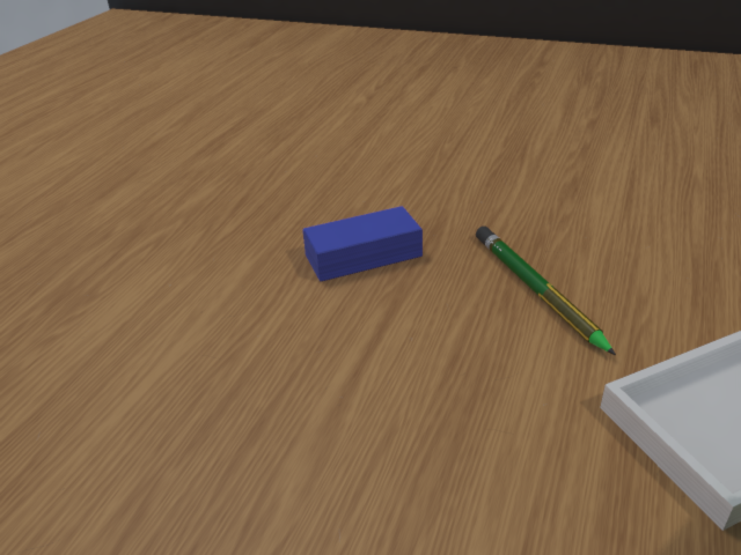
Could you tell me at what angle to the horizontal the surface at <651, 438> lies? 89 deg
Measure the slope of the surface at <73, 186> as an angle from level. 0 deg
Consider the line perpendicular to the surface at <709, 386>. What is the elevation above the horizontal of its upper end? 90 deg
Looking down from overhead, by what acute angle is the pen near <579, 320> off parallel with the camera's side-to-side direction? 67 deg
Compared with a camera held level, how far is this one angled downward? 36 deg
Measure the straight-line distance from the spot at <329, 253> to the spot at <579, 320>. 158 millimeters
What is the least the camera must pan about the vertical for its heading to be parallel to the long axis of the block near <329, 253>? 71 deg
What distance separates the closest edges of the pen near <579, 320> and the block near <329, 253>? 42 millimeters
